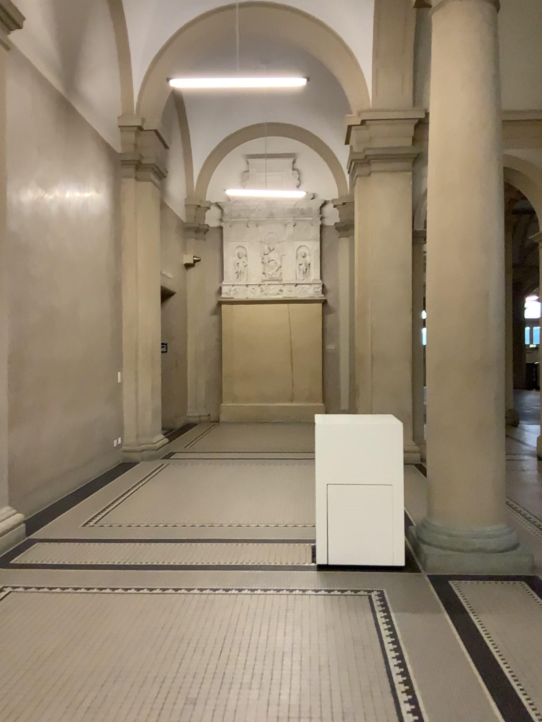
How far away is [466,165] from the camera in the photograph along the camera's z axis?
4368mm

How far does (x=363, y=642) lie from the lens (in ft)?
10.7

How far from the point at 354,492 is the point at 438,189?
7.21 feet

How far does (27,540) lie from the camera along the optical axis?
16.0ft

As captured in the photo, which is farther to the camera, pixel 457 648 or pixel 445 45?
pixel 445 45

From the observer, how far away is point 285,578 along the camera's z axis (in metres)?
4.17

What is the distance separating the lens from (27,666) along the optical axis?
3066mm

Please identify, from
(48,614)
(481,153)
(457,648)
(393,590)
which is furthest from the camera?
(481,153)

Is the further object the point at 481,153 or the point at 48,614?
the point at 481,153

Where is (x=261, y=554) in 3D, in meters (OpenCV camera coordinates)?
(-0.06, 1.38, 4.55)

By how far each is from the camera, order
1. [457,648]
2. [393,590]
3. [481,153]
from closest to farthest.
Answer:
[457,648] < [393,590] < [481,153]

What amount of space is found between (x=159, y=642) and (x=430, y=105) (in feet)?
12.9

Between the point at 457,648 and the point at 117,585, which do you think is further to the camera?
the point at 117,585

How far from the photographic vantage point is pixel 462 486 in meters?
4.41

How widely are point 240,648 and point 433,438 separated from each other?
2055mm

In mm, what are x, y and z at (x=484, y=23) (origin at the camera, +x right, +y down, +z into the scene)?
(1466, -2321, 4356)

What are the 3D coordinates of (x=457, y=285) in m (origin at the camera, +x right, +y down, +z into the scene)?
(1.28, -0.52, 4.39)

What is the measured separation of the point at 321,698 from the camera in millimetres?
2749

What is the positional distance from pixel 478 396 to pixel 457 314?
58 cm

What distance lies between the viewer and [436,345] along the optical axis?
14.7ft

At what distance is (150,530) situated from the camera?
500 centimetres

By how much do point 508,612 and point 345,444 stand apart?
1.40m

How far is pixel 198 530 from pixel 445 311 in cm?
249
